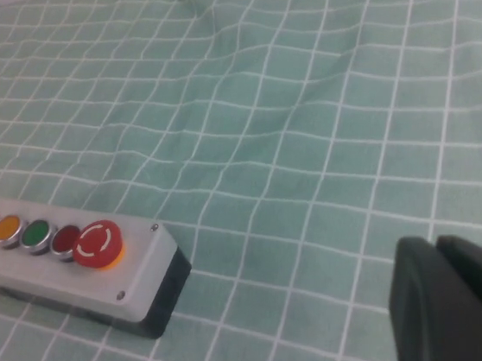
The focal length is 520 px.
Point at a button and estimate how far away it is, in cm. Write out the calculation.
Location: (98, 247)
Edges: (74, 244), (123, 244)
Apparent span = 123 - 74 = 49 px
Real span ≈ 3.8 cm
Distance from the camera = focal length × real span / apparent span = 520 × 3.8 / 49 = 40.3 cm
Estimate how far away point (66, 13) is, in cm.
83.6
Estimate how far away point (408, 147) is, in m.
0.463
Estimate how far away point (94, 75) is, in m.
0.704
